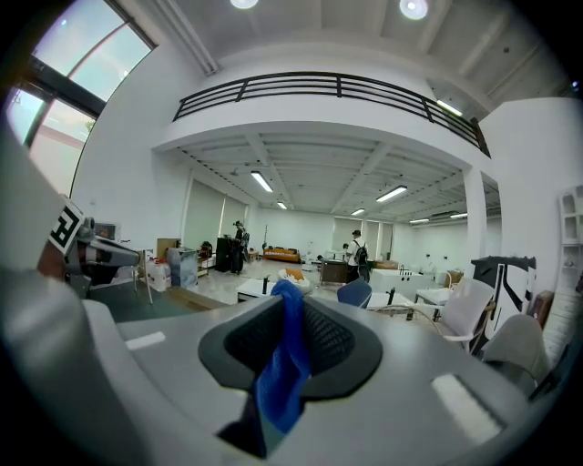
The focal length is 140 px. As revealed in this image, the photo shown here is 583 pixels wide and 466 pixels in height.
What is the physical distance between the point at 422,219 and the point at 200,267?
7.598m

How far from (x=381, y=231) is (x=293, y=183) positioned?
3.826m

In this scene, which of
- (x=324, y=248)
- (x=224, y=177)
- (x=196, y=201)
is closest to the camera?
(x=196, y=201)

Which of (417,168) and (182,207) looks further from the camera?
(182,207)

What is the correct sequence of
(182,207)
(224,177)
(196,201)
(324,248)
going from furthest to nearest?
(324,248), (224,177), (196,201), (182,207)

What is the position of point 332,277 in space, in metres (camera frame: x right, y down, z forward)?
(1.122, 1.367, 3.806)

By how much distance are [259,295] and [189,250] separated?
2248mm

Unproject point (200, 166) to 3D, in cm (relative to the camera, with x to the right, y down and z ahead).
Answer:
(-239.4, -164.3, 296.8)

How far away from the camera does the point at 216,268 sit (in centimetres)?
401.9

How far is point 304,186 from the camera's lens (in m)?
4.046

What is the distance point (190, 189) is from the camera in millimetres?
2909

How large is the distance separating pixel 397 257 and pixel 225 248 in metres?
6.249

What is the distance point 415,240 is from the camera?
4.472 meters

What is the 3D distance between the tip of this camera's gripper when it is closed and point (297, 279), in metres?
3.592

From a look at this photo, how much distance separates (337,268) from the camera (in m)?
3.794

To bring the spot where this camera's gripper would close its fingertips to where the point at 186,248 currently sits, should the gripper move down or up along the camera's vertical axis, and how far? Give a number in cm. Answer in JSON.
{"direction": "down", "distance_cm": 37.3}

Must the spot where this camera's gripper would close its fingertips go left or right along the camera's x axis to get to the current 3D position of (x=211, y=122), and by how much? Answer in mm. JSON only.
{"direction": "left", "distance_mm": 1126}

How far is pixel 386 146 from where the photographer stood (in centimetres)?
149.6

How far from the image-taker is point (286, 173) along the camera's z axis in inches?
130.04

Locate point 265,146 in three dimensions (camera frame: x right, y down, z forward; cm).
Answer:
(-50.5, -148.4, 219.6)

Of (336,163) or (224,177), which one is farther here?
(224,177)

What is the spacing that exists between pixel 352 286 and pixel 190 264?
3.108m

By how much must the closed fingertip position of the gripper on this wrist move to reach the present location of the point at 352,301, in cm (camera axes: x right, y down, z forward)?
(42.2, 45.5, 76.4)

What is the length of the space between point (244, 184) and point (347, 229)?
4089mm

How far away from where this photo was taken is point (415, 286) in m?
3.099

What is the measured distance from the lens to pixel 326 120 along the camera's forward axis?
49.63 inches

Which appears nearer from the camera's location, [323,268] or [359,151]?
[359,151]
